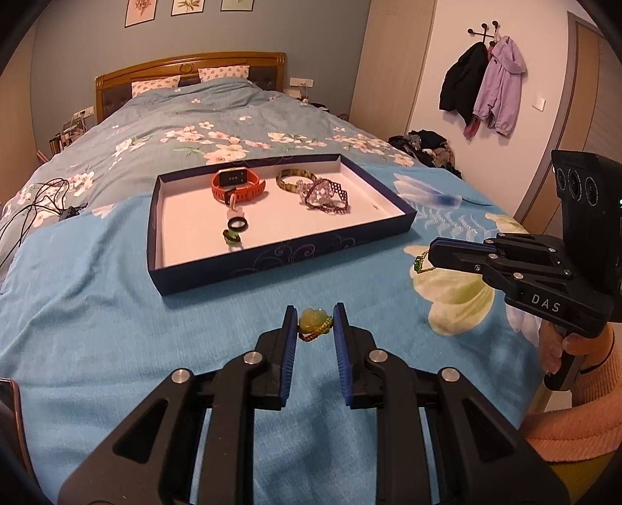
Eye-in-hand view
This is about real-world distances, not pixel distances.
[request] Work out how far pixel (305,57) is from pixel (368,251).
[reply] Looks like 2455 mm.
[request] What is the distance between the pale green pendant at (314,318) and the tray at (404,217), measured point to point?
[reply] Approximately 197 mm.
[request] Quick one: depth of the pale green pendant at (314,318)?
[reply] It's 122 mm away.
